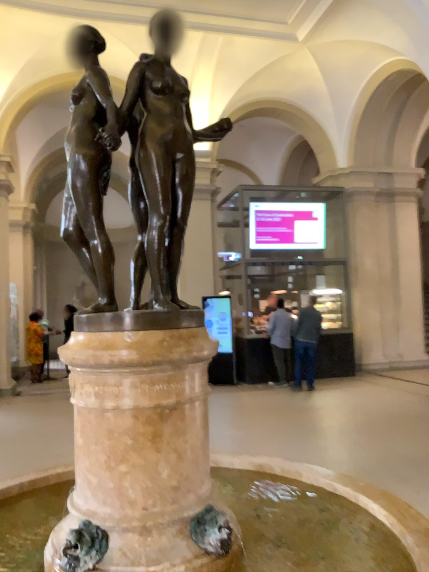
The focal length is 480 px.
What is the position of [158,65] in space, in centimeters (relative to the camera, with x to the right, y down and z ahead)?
(-18, -71, 156)

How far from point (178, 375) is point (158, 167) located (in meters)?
0.65

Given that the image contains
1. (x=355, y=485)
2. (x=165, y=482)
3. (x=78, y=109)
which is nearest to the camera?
(x=165, y=482)

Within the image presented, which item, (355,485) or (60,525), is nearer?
(60,525)

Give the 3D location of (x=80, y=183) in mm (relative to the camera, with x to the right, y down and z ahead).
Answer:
(-430, -322, 1533)

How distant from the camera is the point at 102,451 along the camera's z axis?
1.43 m

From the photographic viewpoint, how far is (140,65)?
1566 millimetres

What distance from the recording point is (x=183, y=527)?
4.71 ft

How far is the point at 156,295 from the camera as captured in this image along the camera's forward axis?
156 centimetres

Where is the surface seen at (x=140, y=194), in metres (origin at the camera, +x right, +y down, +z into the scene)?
(-0.24, -0.29, 1.56)

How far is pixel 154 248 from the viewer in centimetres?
158

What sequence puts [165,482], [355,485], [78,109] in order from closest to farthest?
[165,482] < [78,109] < [355,485]

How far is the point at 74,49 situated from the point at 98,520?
59.7 inches

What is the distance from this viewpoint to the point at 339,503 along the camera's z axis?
1987mm

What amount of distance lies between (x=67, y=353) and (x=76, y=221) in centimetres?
44

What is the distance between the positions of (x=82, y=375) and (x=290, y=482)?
4.07 feet

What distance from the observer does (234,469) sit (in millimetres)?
2395

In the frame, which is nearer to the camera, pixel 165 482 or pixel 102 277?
pixel 165 482

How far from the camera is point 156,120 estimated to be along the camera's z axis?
1.52 m

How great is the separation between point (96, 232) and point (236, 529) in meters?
1.06

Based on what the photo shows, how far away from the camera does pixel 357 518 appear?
1.85 meters

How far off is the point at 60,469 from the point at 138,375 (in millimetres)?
1179

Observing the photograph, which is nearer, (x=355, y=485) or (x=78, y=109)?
(x=78, y=109)
